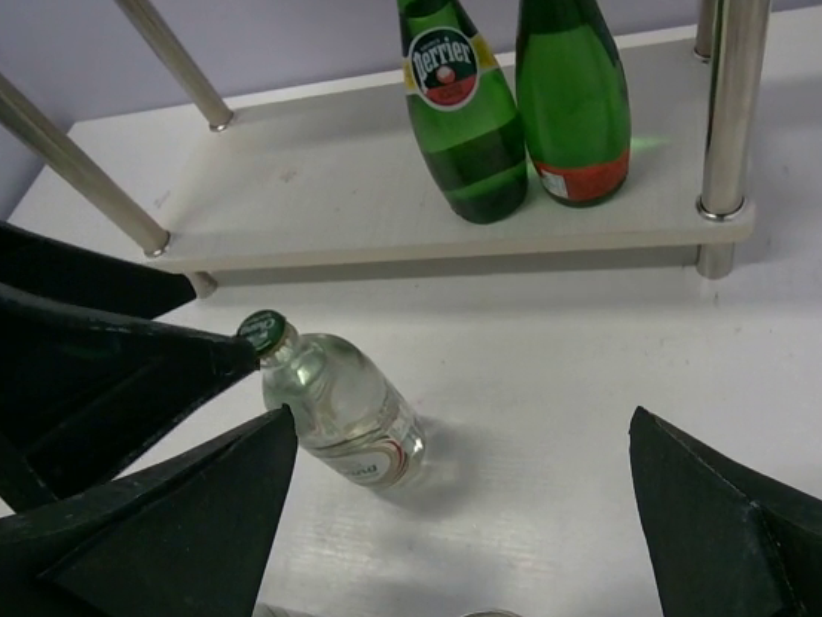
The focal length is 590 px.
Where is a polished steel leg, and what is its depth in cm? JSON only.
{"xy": [14, 110], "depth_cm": 38.9}
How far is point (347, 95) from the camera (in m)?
0.550
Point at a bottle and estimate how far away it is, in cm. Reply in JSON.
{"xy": [463, 110], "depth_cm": 33.9}
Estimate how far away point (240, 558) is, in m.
0.118
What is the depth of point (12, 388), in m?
0.173
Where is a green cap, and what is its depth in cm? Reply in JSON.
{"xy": [265, 327], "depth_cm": 28.3}
